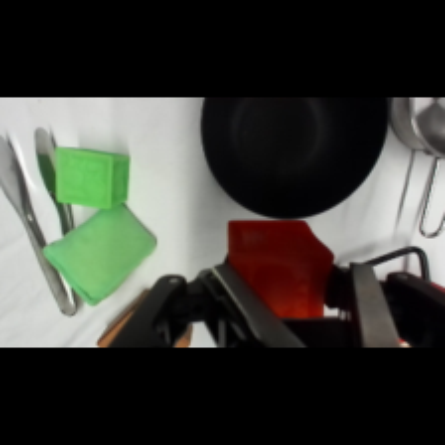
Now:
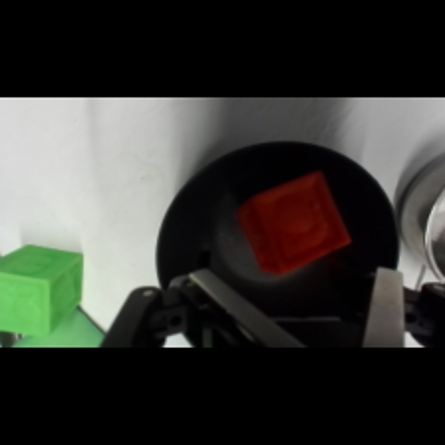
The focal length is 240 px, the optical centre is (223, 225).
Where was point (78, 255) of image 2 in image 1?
[126, 156]
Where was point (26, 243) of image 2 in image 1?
[83, 146]
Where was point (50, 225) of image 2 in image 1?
[103, 130]
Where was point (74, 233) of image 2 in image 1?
[122, 136]
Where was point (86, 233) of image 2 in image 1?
[132, 136]
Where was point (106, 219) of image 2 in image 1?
[149, 122]
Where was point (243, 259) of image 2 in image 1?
[262, 153]
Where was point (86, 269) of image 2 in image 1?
[132, 169]
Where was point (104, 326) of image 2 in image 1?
[146, 223]
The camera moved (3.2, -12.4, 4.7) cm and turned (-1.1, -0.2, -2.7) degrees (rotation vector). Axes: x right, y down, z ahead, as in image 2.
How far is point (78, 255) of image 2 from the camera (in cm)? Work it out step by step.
Match in image 1: (126, 156)
Lens distortion: small
With the camera's turn undone = (126, 156) rotated by (1.1, 0.2, 2.7) degrees = (130, 147)
Disparity in y = 147 - 255 = -108 px
Pixels from centre = 147 - 225 = -78 px
Depth = (focal length * move down - pixels from centre * move ahead) / disparity = (240 * (-12.4) - (-78) * 4.7) / (-108) = (-2976 - (-366.6)) / (-108) = -2609.4 / (-108) = 24.2 cm
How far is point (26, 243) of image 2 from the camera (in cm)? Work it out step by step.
Match in image 1: (83, 146)
Lens distortion: small
With the camera's turn undone = (83, 146) rotated by (1.1, 0.2, 2.7) degrees = (87, 134)
Disparity in y = 134 - 243 = -109 px
Pixels from centre = 134 - 225 = -91 px
Depth = (focal length * move down - pixels from centre * move ahead) / disparity = (240 * (-12.4) - (-91) * 4.7) / (-109) = (-2976 - (-427.7)) / (-109) = -2548.3 / (-109) = 23.4 cm
